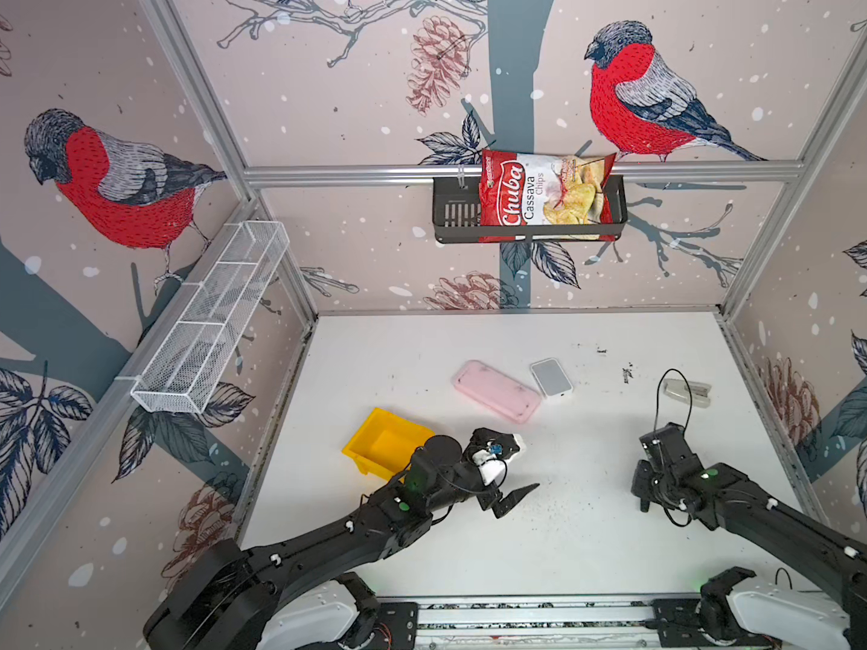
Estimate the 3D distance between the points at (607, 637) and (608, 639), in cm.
0.4
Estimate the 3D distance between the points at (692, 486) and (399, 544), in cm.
41.9
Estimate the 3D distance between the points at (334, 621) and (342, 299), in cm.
84.9
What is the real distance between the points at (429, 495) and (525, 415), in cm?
40.5
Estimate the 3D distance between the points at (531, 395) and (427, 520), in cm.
46.2
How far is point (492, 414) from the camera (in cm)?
101.3
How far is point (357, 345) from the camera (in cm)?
117.8
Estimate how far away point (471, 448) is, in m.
0.73
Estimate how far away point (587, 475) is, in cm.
92.8
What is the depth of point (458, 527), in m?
0.86
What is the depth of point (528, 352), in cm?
113.5
